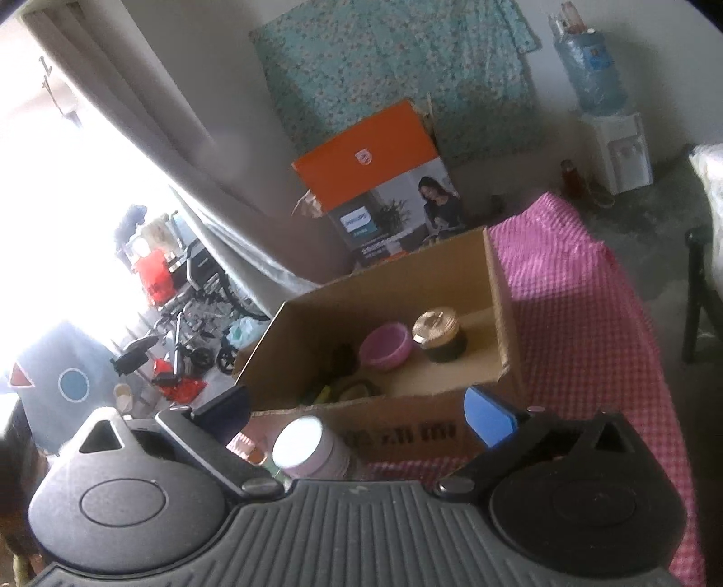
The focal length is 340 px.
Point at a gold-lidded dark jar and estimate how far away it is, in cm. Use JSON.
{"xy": [440, 332], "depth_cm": 34.4}
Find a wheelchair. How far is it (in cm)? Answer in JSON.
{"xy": [194, 316], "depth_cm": 156.4}
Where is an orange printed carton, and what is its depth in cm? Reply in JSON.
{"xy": [380, 180], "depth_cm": 96.4}
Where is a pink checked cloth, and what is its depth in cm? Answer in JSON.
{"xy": [582, 316], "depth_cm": 29.2}
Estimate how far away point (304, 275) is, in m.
1.354
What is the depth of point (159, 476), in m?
0.054
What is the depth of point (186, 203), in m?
1.179
